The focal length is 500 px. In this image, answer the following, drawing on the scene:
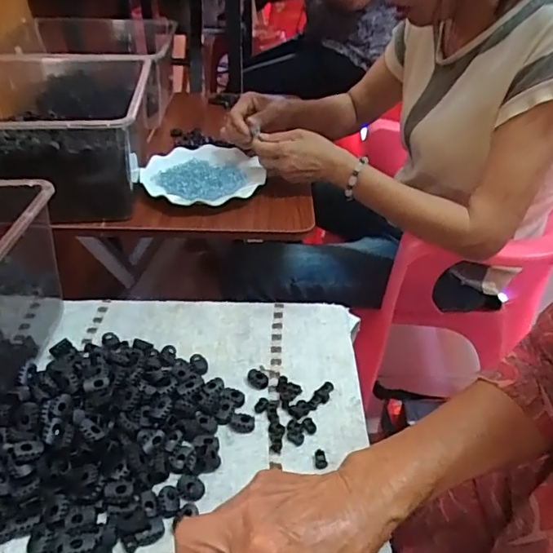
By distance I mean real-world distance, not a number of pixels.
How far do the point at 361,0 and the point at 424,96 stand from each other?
0.530 meters

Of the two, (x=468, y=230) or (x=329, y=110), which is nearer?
(x=468, y=230)

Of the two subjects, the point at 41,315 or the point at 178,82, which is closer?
the point at 41,315

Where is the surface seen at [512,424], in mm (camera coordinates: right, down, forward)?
(170, 106, 360)

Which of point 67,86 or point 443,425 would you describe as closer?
point 443,425

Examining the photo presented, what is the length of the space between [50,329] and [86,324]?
0.142 ft

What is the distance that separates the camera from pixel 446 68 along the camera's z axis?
2.364 feet

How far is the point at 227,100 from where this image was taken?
1035mm

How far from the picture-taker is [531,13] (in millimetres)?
613

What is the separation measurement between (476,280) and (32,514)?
2.353 ft

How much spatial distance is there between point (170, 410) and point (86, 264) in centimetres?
45.3

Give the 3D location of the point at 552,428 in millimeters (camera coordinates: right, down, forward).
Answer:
(203, 112, 369)

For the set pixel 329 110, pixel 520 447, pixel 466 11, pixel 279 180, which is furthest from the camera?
pixel 329 110

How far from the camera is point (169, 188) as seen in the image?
2.359 feet

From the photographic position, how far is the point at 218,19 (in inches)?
64.08

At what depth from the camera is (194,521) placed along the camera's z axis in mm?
319

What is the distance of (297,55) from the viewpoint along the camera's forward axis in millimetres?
1308

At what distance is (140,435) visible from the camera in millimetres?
423

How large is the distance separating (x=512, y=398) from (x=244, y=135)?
1.737 feet

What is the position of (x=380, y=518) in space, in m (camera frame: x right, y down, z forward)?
(0.065, 0.151, 0.313)

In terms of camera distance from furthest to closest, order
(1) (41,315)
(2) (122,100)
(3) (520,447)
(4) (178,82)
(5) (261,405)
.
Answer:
(4) (178,82) > (2) (122,100) > (1) (41,315) > (5) (261,405) > (3) (520,447)

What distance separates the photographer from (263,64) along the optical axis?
1291 millimetres

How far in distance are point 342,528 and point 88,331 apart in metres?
0.382
